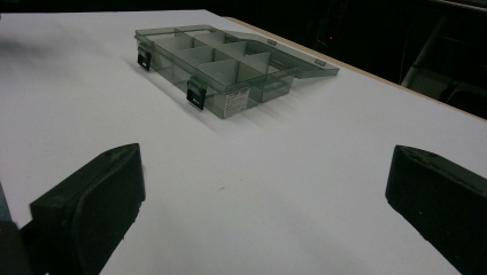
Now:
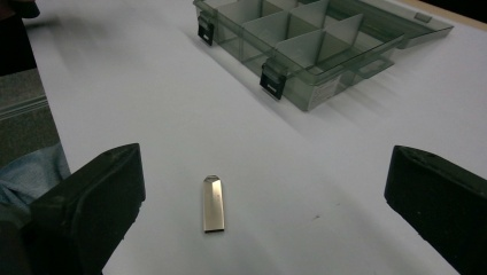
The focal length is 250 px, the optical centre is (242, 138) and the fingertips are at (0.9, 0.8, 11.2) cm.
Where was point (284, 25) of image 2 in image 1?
[210, 57]
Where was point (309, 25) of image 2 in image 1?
[229, 57]
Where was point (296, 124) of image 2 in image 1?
[214, 127]
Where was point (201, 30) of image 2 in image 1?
[140, 58]
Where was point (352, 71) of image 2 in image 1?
[257, 88]
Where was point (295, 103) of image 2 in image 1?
[215, 113]
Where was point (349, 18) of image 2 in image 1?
[259, 54]
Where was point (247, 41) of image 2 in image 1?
[177, 65]
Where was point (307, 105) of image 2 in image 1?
[223, 113]
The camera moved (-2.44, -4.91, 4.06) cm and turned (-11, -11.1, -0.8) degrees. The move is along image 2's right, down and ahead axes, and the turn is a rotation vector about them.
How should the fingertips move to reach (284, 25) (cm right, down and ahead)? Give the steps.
Match in image 1: (210, 57)
Lens distortion: small
With the camera's turn undone = (210, 57) rotated by (11, 11.1, 0.8) degrees = (260, 0)
Shift in y = 0 − 25 = -25 px
Pixels from centre = 0 − 138 = -138 px
Depth = (focal length × move down − pixels from centre × move ahead) ÷ shift = (250 × (-4.91) − (-138) × 4.06) ÷ (-25) = (-1227.5 − (-560.28)) ÷ (-25) = -667.22 ÷ (-25) = 26.7 cm
Right of the camera = (x − centre x) × depth ÷ focal length = (284 − 242) × 26.7 ÷ 250 = 4.5 cm
Down from the camera = (y − centre y) × depth ÷ focal length = (25 − 138) × 26.7 ÷ 250 = -12.1 cm
Offset = (right, down, depth) − fingertips = (4.5, -12.1, 26.7) − (0.9, 0.8, 11.2) = (3.6, -12.9, 15.5) cm
Is that point where the fingertips would close? no
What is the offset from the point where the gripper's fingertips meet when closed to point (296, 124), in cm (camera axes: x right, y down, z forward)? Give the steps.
Match in image 1: (214, 127)
Lens distortion: small
With the camera's turn undone = (214, 127) rotated by (11, 11.1, 0.8) degrees = (263, 78)
Shift in y = 78 − 124 = -46 px
Pixels from centre = 78 − 138 = -60 px
Depth = (focal length × move down − pixels from centre × move ahead) ÷ shift = (250 × (-4.91) − (-60) × 4.06) ÷ (-46) = (-1227.5 − (-243.6)) ÷ (-46) = -983.9 ÷ (-46) = 21.4 cm
Right of the camera = (x − centre x) × depth ÷ focal length = (296 − 242) × 21.4 ÷ 250 = 4.6 cm
Down from the camera = (y − centre y) × depth ÷ focal length = (124 − 138) × 21.4 ÷ 250 = -1.2 cm
Offset = (right, down, depth) − fingertips = (4.6, -1.2, 21.4) − (0.9, 0.8, 11.2) = (3.7, -2.0, 10.2) cm
Is that point where the fingertips would close? no
